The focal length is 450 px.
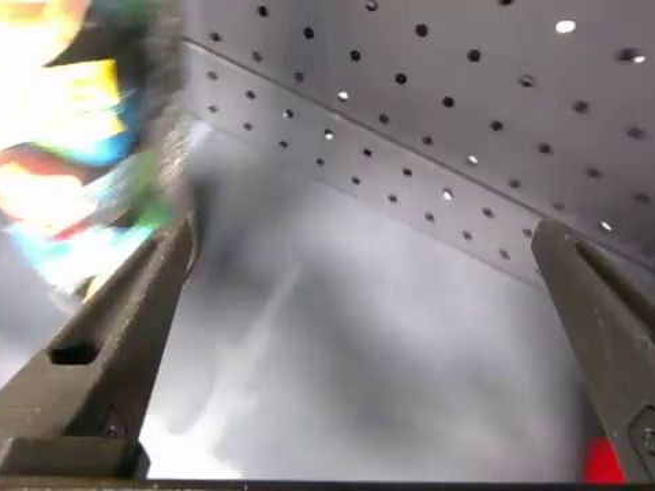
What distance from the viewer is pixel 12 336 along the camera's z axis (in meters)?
0.208

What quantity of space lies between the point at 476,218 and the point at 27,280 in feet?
0.798

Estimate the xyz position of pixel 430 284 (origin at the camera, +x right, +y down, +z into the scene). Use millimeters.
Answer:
(64, 24, 281)

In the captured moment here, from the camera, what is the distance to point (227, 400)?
0.222 metres

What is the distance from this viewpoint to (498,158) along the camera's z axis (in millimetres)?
230

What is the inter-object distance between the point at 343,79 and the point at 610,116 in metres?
0.127

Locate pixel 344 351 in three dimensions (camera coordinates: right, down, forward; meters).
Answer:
(0.009, 0.059, 0.250)

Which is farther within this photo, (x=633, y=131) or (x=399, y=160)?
(x=399, y=160)

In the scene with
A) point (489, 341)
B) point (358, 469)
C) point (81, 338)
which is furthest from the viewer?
point (489, 341)

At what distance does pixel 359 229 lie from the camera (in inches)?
11.32

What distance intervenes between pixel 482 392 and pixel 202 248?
0.180 metres

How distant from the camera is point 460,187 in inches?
9.96

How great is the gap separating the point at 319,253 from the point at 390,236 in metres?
0.049

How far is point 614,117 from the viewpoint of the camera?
195 millimetres

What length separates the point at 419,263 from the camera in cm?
28.5

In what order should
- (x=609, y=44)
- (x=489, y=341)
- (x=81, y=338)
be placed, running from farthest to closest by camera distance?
(x=489, y=341) → (x=609, y=44) → (x=81, y=338)

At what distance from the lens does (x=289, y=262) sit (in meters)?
0.268

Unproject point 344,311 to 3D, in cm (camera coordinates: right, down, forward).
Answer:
(0.9, 3.9, 26.1)

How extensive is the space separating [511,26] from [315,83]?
0.101 m

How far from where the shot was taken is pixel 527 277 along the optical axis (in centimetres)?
28.2

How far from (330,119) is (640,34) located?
0.147 metres

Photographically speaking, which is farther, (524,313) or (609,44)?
(524,313)

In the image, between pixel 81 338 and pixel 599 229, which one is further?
pixel 599 229
